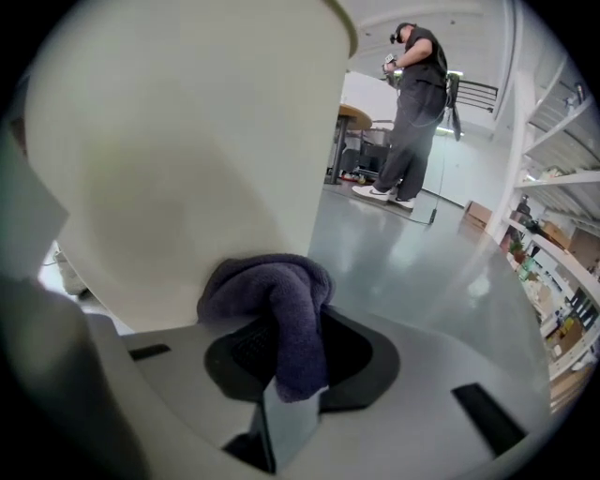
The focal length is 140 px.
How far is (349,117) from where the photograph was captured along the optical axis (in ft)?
3.679

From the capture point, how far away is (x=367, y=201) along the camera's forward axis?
102.5 centimetres

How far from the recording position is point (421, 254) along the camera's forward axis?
1.513 feet

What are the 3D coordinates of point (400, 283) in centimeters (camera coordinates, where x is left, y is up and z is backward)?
(-27.0, -13.0, -32.6)

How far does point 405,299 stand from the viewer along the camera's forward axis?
0.279 m

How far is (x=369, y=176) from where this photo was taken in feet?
5.452

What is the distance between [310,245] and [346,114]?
4.518 ft

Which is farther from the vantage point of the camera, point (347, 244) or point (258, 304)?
point (347, 244)

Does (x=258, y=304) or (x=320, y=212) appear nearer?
(x=258, y=304)

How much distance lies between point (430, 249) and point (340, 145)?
1.312 meters

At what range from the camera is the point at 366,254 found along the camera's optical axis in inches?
17.24

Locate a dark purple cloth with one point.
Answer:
[276, 306]

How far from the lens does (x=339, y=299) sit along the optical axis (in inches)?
11.14

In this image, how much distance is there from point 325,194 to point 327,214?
1.275 feet

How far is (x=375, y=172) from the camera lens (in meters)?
2.203

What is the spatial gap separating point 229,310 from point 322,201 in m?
0.854

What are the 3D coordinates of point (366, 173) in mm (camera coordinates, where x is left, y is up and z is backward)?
(-855, 816, -1680)
